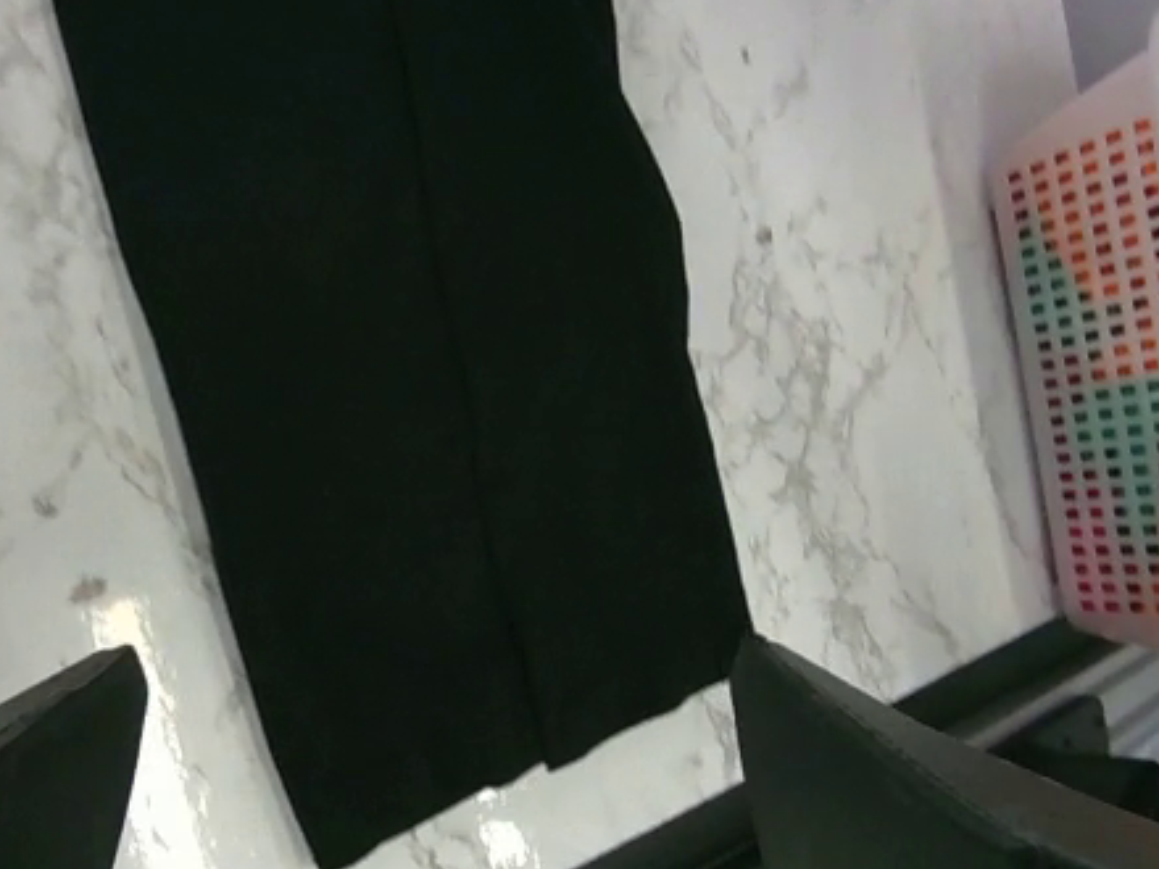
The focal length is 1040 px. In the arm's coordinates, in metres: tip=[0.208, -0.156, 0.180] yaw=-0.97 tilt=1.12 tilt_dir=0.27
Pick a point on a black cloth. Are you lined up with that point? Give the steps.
Black cloth: at (396, 227)
Going straight down, the gripper lands at: (114, 679)
Error right in the picture ≈ 0.085 m
Error up in the picture ≈ 0.151 m
Picture right, in the arm's axes = (cos(yaw), sin(yaw)) = (cos(-0.97), sin(-0.97)) = (0.565, -0.825)
Picture up, in the arm's axes = (-sin(yaw), cos(yaw)) = (0.825, 0.565)
Move = error right × picture right + error up × picture up = 0.085 × (0.565, -0.825) + 0.151 × (0.825, 0.565) = (0.173, 0.015) m
Goal = tip + move = (0.208, -0.156) + (0.173, 0.015) = (0.381, -0.141) m
Distance to move = √(0.173² + 0.015²) = 0.174 m
Lined up (within 0.02 m)? 0.174 ≥ 0.02, so no
